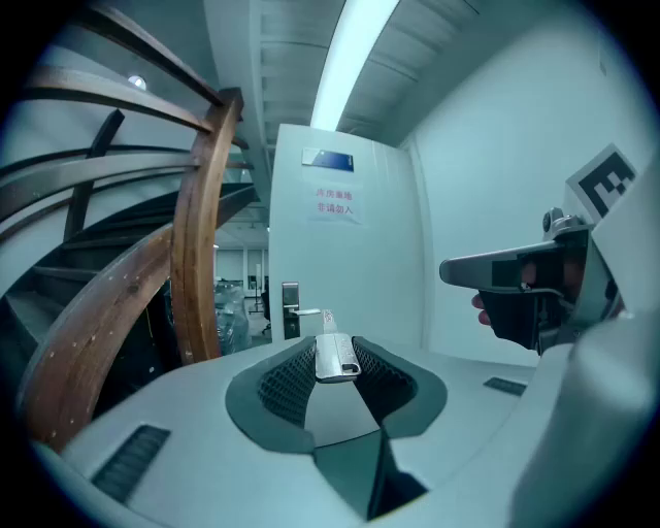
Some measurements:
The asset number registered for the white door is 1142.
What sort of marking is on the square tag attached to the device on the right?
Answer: A black and white blocky pattern
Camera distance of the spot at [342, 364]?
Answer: 83 mm
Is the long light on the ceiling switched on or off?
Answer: The long ceiling light is switched on.
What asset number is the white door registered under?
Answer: 1142
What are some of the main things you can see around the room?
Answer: Wooden staircase, door, paper sign, ceiling light, grippers
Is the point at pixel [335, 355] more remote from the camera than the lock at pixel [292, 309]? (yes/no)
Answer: no
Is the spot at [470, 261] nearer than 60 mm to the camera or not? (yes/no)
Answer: no
